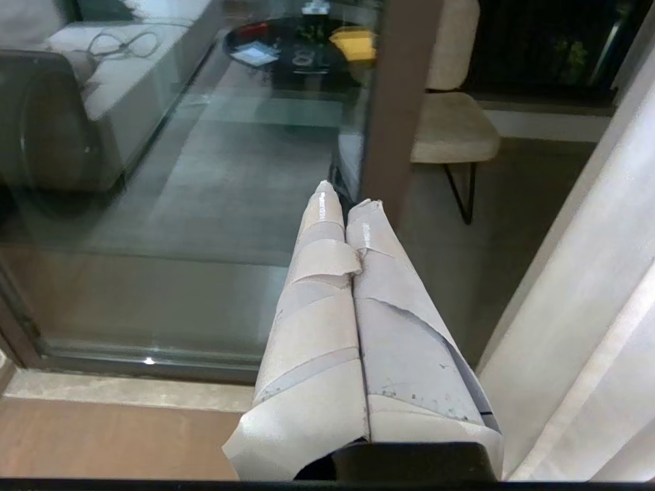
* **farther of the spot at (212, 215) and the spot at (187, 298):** The spot at (187, 298)
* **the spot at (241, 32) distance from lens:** 618 mm
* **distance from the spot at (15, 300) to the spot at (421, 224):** 1389 mm
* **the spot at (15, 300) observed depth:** 1057 mm
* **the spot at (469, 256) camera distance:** 1692 mm
